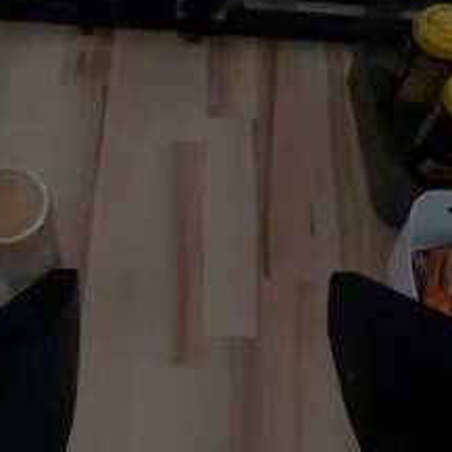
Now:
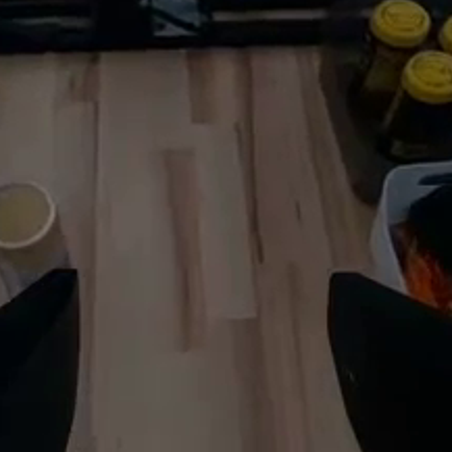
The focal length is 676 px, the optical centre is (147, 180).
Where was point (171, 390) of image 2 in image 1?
[157, 409]
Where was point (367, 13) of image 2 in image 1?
[410, 16]
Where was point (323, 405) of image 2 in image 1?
[319, 441]
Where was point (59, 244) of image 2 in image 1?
[49, 241]
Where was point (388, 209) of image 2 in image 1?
[413, 235]
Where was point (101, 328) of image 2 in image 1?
[87, 332]
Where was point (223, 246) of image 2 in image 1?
[228, 256]
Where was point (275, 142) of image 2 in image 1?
[295, 146]
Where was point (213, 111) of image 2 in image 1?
[231, 105]
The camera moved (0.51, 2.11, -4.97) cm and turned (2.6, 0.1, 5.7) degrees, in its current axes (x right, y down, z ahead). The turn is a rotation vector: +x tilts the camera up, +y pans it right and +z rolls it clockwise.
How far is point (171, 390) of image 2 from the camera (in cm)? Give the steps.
Same point in image 1: (157, 409)
Lens distortion: small
Without the rotation = (157, 409) rotated by (-2.6, -0.1, -5.7) degrees = (181, 442)
Disparity in y = 442 - 390 = 52 px
Pixels from centre = 442 - 180 = 262 px
Depth = (focal length * move down - pixels from centre * move ahead) / disparity = (676 * 2.11 - 262 * (-4.97)) / 52 = (1426.36 - (-1302.14)) / 52 = 2728.5 / 52 = 52.5 cm
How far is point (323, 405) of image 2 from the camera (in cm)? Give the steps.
Same point in image 1: (319, 441)
Lens distortion: small
Without the rotation = (319, 441) rotated by (-2.6, -0.1, -5.7) degrees = (348, 458)
Disparity in y = 458 - 405 = 53 px
Pixels from centre = 458 - 180 = 278 px
Depth = (focal length * move down - pixels from centre * move ahead) / disparity = (676 * 2.11 - 278 * (-4.97)) / 53 = (1426.36 - (-1381.66)) / 53 = 2808.02 / 53 = 53.0 cm
